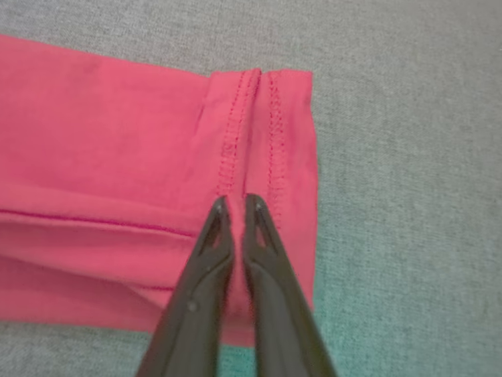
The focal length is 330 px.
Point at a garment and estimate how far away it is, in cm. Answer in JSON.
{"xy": [23, 163], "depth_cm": 11.0}
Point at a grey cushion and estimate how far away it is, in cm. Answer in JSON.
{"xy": [488, 294], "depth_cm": 13.9}
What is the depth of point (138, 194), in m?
0.112
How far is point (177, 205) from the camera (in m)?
0.111
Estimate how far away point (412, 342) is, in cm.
12.7
